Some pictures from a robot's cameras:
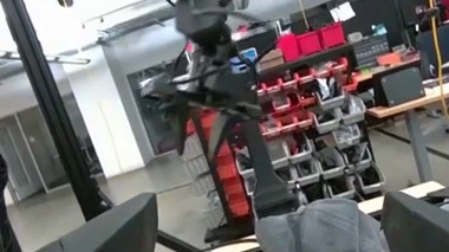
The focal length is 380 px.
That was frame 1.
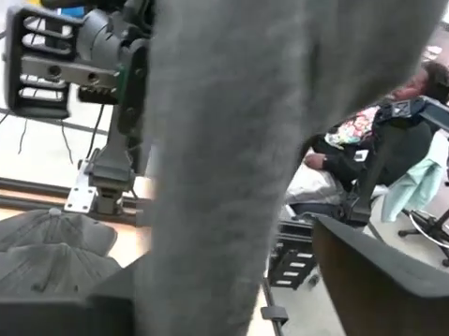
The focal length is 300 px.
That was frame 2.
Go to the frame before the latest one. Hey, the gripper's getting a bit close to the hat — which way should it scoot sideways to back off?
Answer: left
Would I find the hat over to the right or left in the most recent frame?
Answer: left
